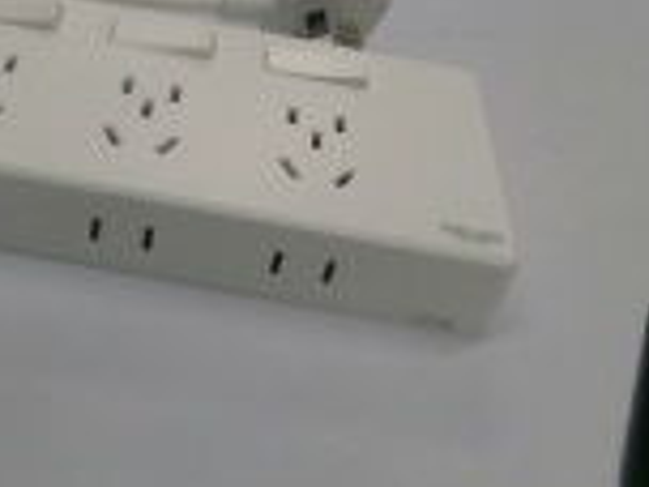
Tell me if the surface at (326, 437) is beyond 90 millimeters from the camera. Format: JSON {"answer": true}
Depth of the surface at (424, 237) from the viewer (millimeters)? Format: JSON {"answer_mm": 225}
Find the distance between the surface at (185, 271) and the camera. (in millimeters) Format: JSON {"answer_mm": 224}
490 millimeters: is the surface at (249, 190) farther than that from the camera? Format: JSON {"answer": false}
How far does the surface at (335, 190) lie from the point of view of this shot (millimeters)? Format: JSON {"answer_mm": 230}
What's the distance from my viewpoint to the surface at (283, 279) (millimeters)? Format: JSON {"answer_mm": 226}
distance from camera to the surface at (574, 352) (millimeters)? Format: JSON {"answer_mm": 244}
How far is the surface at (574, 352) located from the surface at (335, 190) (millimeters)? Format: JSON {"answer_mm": 72}
